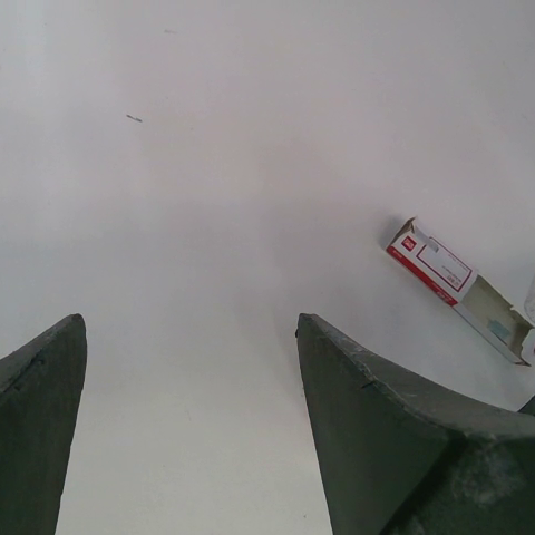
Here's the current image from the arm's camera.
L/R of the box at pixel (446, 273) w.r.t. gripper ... Right.
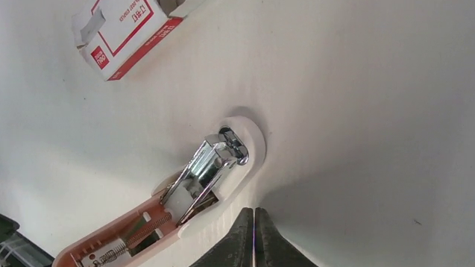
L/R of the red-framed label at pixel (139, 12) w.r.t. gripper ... Left.
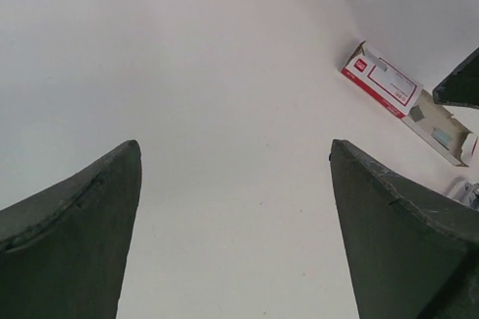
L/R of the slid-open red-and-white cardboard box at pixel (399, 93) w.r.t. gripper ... Right.
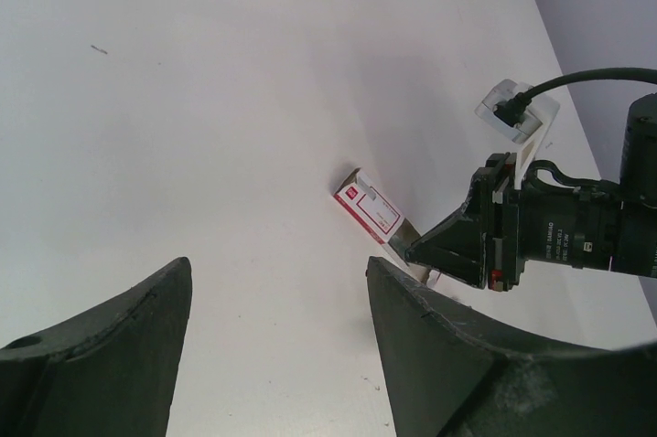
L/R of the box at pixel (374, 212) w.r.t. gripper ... Right.
